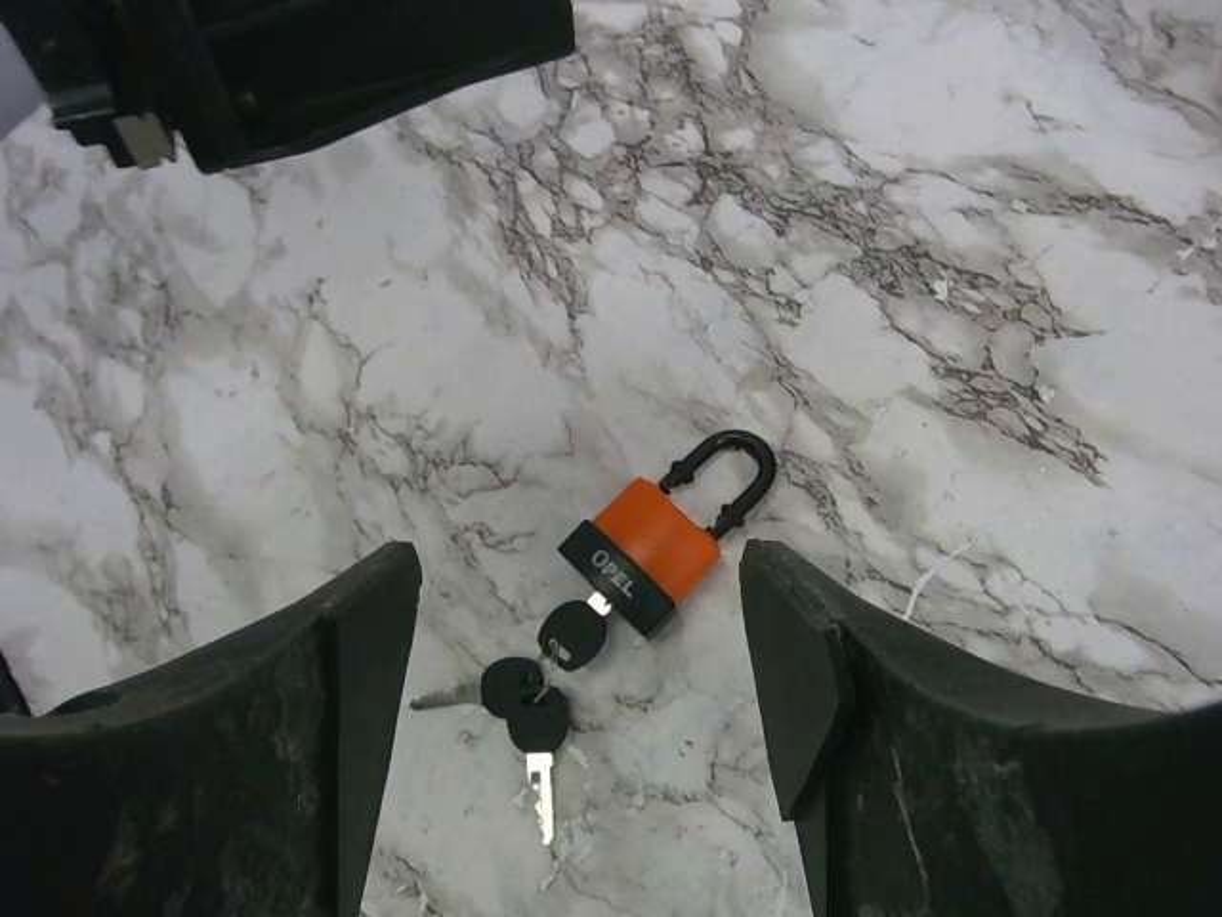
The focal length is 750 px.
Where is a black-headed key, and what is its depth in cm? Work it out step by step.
Pixel: (510, 682)
Edge pixels: (481, 702), (538, 663)
Apparent size = √((538 − 481)² + (702 − 663)²) = 69 px
Real size ≈ 2.5 cm
Distance from the camera = focal length × real size ÷ apparent size = 750 × 2.5 ÷ 69 = 27.2 cm
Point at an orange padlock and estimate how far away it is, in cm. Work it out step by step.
Pixel: (642, 553)
Edge pixels: (601, 596), (759, 437)
Apparent size = √((759 − 601)² + (596 − 437)²) = 224 px
Real size ≈ 8.5 cm
Distance from the camera = focal length × real size ÷ apparent size = 750 × 8.5 ÷ 224 = 28.5 cm
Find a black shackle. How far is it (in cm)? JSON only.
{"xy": [732, 440], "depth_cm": 28.8}
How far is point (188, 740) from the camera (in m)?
0.066
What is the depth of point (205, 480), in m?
0.340
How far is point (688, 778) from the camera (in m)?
0.260
